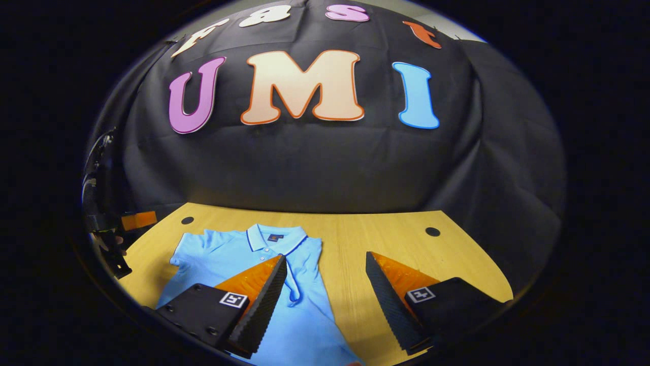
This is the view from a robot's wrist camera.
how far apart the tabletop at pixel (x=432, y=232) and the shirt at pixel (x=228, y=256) 0.576 metres
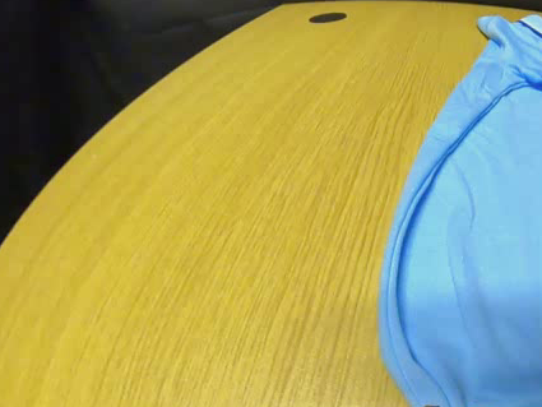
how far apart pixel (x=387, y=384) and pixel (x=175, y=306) 0.113 metres
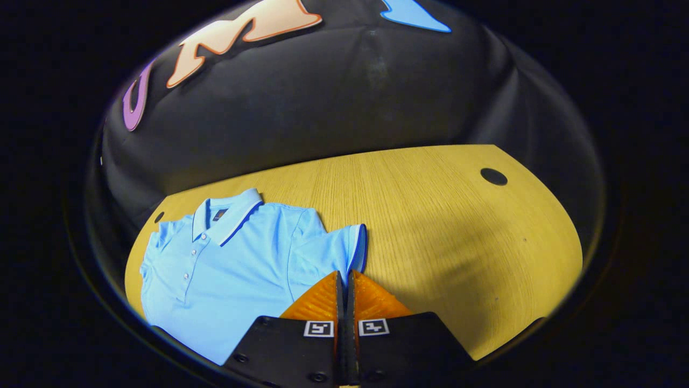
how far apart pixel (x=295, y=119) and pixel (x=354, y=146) 0.129 metres
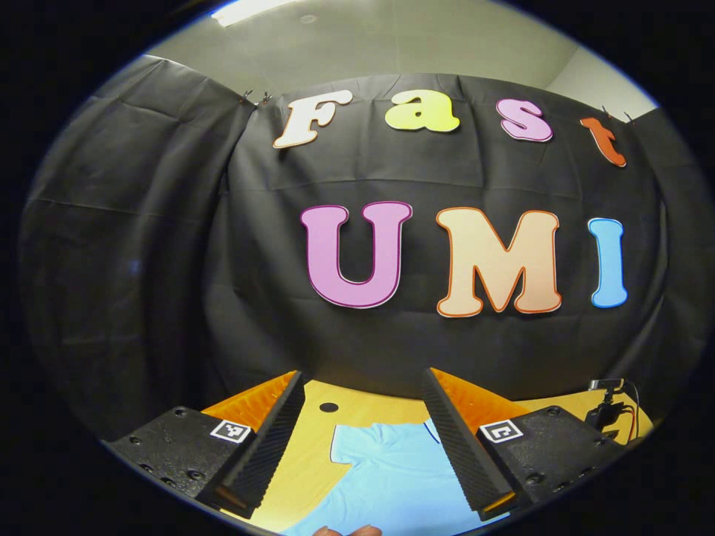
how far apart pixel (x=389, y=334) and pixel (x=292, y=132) 0.817 metres
